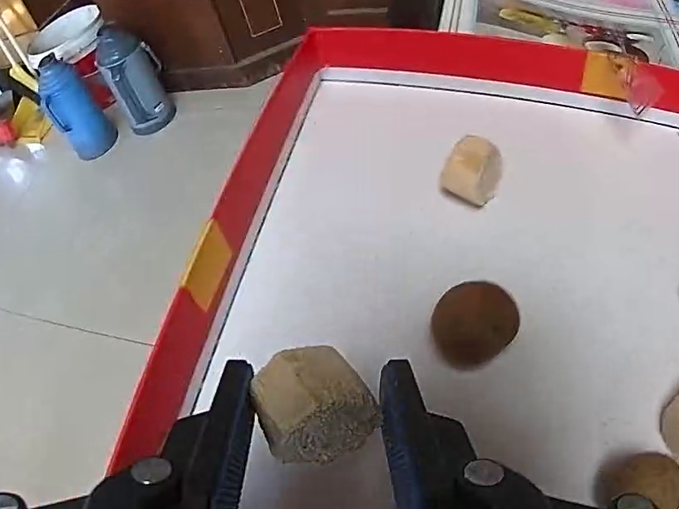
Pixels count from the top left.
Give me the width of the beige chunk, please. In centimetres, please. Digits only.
2.4
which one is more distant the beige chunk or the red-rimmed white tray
red-rimmed white tray
